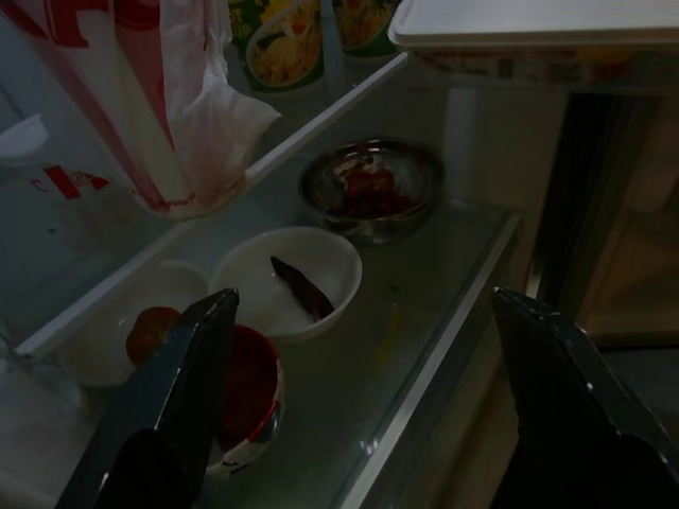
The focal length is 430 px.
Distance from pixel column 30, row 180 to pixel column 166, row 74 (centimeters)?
roughly 16.6 centimeters
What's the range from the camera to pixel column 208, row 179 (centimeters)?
roughly 24.4 centimeters
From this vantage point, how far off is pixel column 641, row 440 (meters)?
roughly 0.061 meters
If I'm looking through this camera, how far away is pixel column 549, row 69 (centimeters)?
roughly 25.7 centimeters
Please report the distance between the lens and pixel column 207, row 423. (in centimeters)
roughly 8.1 centimeters
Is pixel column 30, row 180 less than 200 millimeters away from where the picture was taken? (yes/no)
no
